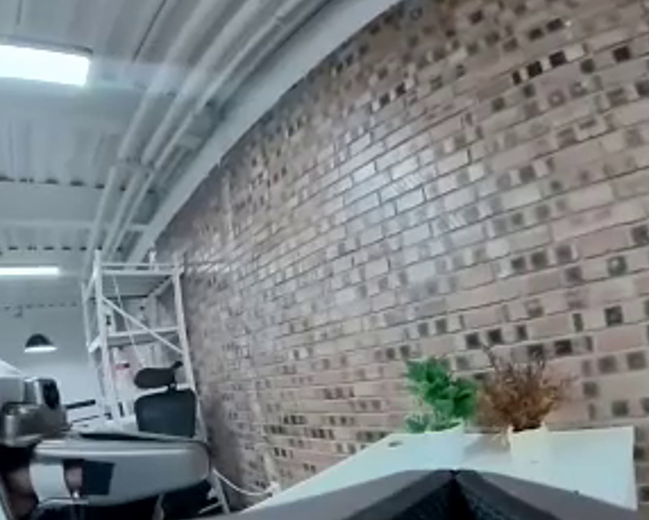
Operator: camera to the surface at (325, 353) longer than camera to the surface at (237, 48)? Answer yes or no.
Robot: No.
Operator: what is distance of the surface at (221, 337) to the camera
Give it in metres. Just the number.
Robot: 2.21
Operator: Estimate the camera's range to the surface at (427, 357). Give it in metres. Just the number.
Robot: 1.02
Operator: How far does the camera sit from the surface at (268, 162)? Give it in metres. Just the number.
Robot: 1.82
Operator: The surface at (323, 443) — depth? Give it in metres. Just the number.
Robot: 1.43
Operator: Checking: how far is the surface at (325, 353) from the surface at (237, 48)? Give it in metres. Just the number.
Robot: 1.51
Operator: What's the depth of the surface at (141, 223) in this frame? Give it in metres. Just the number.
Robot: 3.72
